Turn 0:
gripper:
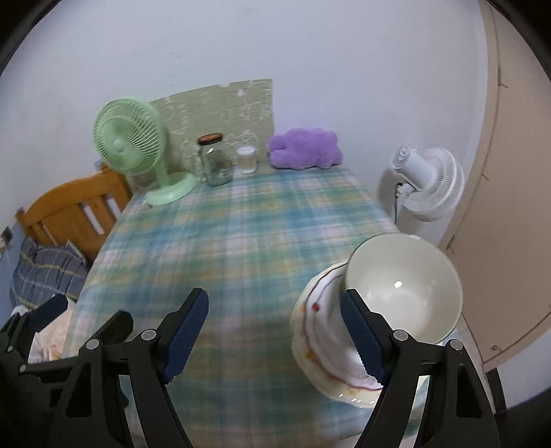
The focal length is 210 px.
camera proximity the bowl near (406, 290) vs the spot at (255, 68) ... The bowl near (406, 290)
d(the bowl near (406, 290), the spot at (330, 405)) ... 16 cm
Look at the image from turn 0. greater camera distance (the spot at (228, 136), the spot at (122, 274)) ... The spot at (228, 136)
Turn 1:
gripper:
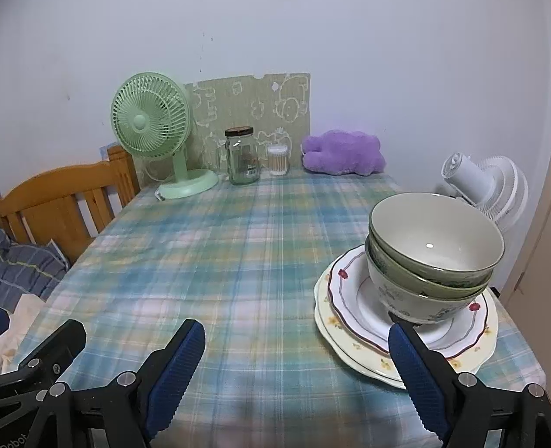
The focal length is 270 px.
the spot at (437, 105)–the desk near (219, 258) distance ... 78 cm
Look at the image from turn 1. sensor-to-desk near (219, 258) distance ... 40 cm
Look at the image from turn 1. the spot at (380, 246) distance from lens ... 20 cm
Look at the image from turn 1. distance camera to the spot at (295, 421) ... 18 cm
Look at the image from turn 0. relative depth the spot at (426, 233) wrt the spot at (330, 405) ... 88 cm
